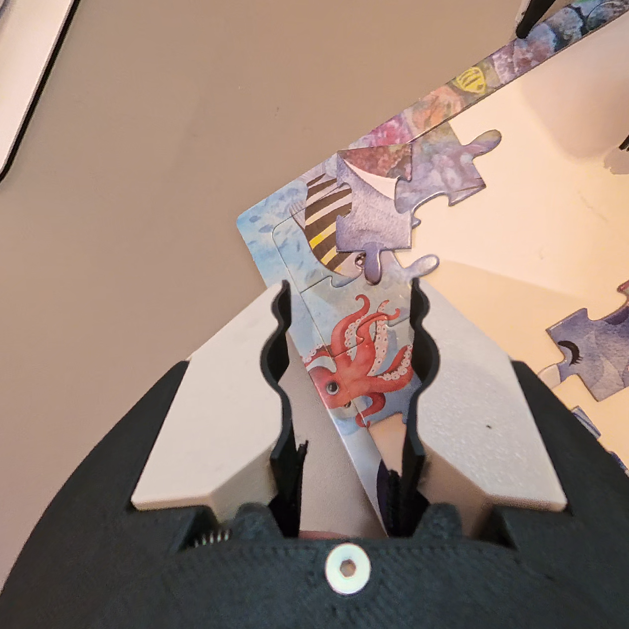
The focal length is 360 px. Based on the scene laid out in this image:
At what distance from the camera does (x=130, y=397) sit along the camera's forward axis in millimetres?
197

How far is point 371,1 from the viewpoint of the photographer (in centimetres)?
16.6

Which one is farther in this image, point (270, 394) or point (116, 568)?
point (270, 394)

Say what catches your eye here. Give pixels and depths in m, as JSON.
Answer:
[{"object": "beige table", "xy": [247, 56], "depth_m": 0.185}, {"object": "puzzle tray", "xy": [547, 217], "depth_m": 0.138}]

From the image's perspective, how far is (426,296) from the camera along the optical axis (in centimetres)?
11.6

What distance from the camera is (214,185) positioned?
188 mm

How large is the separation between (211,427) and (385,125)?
149 mm

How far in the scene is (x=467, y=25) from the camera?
15.2 cm

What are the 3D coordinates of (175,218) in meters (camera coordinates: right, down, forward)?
(-0.070, -0.049, 0.194)

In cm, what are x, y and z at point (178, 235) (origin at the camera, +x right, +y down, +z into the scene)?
(-6.8, -4.0, 19.3)

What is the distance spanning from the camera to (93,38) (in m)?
0.22

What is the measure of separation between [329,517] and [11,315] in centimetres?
21.1

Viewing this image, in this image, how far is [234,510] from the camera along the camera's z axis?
0.217ft

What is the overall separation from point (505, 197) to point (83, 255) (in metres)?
0.22

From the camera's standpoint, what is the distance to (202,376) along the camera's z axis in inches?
3.55
